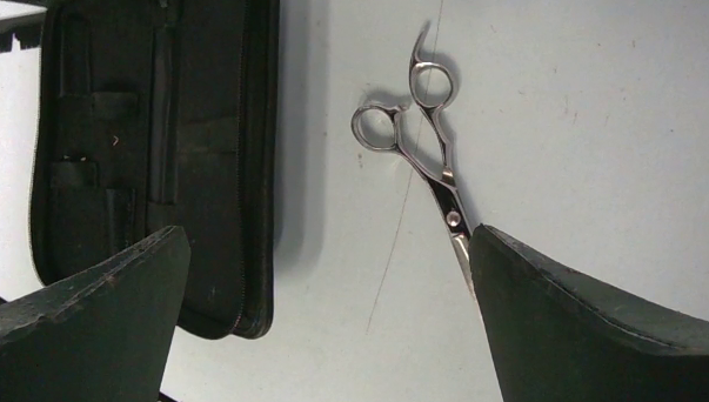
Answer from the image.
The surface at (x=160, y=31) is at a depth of 12 inches.
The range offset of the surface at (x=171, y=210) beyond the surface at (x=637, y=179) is 4 inches.
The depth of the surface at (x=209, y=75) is 11 inches.
